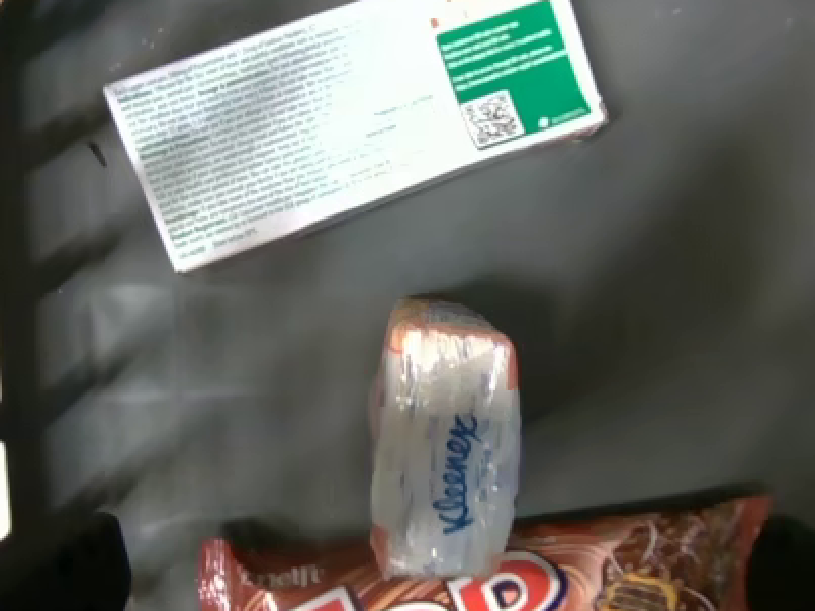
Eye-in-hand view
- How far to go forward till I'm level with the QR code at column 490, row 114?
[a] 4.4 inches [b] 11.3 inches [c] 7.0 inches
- a
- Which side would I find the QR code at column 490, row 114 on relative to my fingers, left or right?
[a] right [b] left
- a
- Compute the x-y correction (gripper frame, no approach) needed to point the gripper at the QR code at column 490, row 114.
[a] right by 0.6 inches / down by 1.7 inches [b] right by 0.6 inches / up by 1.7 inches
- b
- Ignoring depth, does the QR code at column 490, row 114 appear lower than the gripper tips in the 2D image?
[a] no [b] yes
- a
